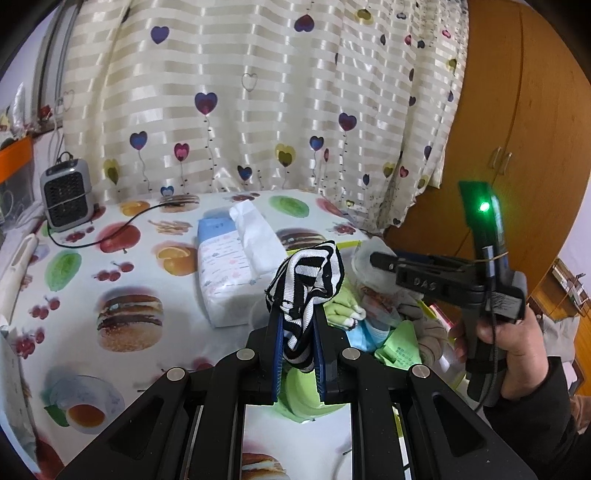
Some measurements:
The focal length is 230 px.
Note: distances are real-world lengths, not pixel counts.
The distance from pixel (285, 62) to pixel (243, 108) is 17.8 centimeters.
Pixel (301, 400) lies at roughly 15.2 centimeters from the camera.
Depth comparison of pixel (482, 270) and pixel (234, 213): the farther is pixel (234, 213).
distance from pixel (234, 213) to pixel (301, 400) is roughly 23.8 centimeters
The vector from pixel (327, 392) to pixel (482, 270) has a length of 15.5 centimeters.
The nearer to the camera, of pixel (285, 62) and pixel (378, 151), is pixel (285, 62).
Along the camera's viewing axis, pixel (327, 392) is 6.5 centimeters out.
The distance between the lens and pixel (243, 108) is 49.6 centimeters.
